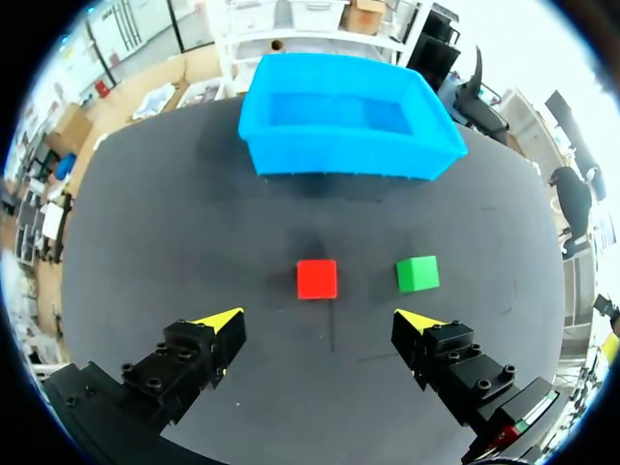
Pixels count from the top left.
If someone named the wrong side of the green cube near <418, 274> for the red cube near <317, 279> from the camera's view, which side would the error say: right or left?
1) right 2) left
1) right
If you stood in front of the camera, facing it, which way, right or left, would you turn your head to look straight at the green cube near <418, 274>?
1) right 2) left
2) left
